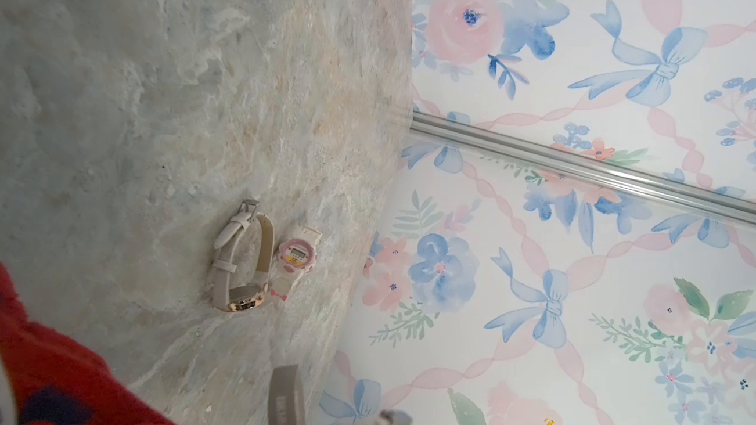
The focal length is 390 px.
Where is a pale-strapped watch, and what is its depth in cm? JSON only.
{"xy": [239, 298], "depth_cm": 25.8}
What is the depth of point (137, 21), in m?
0.157
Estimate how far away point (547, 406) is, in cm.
68.9
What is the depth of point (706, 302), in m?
0.734
